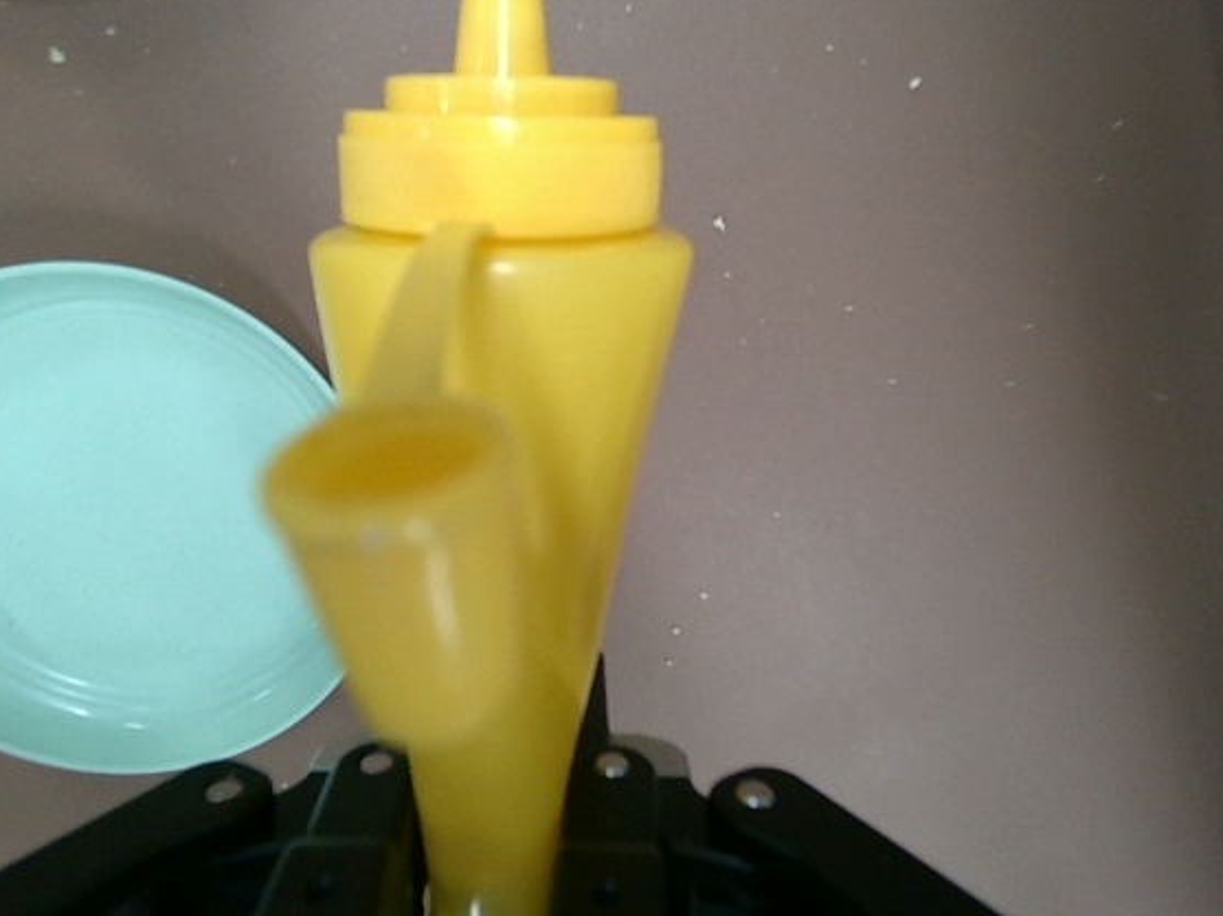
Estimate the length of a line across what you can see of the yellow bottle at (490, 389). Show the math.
True size ~ 4.3 cm
Edge pixels: (328, 353), (645, 424)
Size in the image = sqrt((645 - 328)**2 + (424 - 353)**2) = 325 px
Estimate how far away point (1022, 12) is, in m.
0.31
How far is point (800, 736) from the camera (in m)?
0.39
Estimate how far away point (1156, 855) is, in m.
0.43
